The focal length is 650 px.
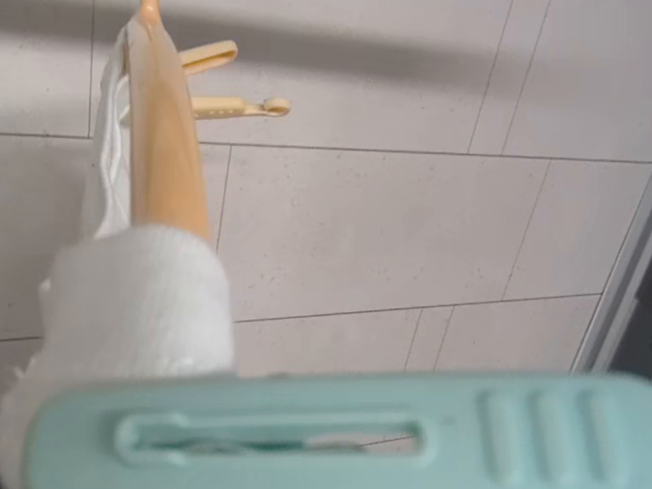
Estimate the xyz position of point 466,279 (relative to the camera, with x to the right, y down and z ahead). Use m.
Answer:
(0.112, 0.033, 0.592)

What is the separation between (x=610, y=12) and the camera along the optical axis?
22.98 inches

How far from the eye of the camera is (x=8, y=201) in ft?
1.175

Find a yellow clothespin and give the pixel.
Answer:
(215,58)

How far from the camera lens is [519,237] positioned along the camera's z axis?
609 millimetres

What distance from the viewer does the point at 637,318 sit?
0.367m

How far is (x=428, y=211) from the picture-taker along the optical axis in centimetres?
54.3

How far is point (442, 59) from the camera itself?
50.8cm

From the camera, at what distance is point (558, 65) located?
57.2cm

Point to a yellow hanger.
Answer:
(162,159)

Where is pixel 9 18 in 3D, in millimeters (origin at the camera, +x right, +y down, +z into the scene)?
(-165, -108, 339)

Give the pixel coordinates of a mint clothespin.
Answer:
(486, 464)

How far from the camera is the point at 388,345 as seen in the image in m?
0.567

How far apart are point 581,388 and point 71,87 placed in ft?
1.165
